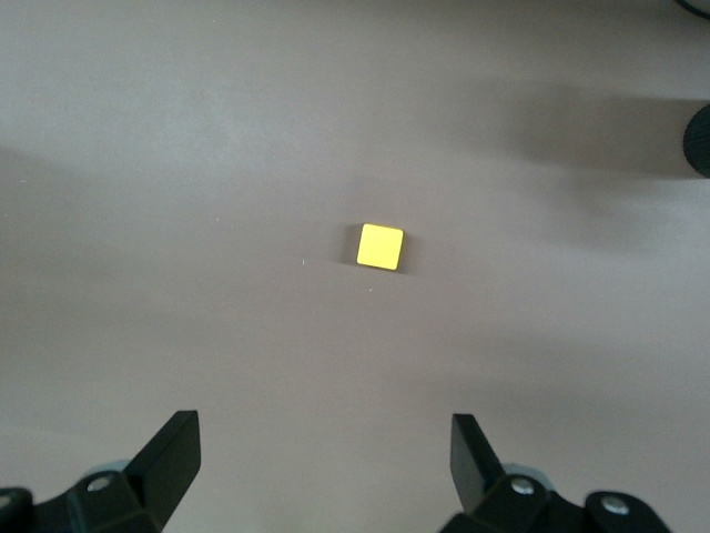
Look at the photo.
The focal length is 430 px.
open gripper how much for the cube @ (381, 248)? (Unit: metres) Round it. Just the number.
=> 0.05
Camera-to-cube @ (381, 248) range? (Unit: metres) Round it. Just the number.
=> 0.54
